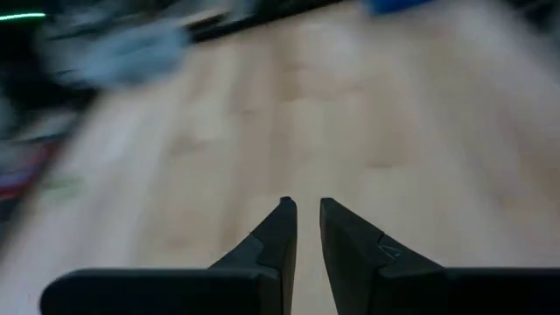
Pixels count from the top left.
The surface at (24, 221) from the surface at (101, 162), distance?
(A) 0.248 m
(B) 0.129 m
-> B
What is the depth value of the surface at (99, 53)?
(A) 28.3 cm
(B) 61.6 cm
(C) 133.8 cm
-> B
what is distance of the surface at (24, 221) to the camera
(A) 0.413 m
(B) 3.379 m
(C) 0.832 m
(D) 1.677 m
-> A
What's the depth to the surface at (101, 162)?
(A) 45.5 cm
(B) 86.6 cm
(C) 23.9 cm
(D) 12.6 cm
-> A
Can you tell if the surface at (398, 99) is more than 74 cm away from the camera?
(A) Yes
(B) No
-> B
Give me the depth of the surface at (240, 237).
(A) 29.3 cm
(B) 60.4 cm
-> A
